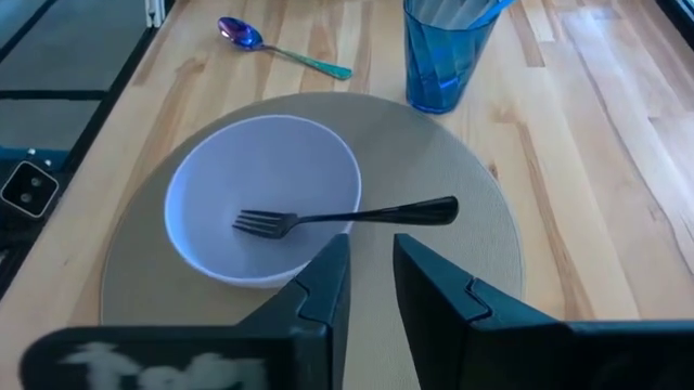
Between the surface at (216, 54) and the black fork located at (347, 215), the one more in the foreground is the black fork located at (347, 215).
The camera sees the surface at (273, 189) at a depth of 33.4 centimeters.
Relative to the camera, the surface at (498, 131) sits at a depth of 38.4 centimeters.
